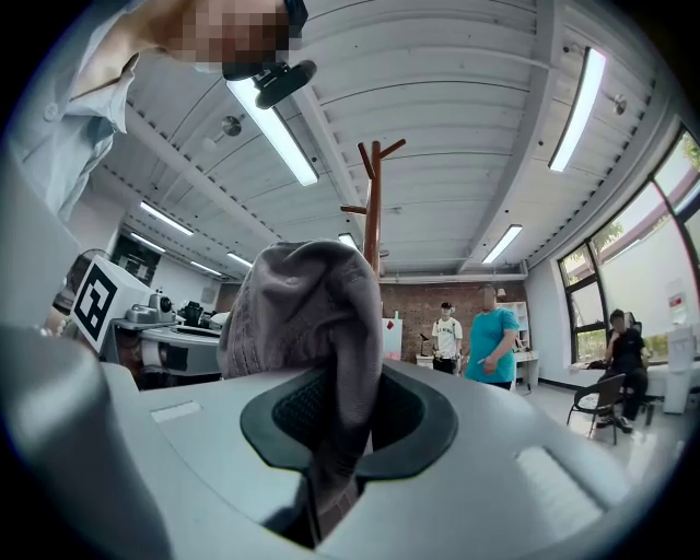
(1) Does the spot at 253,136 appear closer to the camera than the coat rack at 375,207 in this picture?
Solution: nope
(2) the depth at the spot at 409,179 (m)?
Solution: about 1.725 m
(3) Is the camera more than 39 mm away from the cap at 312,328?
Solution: yep
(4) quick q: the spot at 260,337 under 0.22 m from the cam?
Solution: yep
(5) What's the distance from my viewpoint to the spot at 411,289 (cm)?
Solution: about 393.1 cm
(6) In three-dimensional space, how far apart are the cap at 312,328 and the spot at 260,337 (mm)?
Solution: about 34 mm
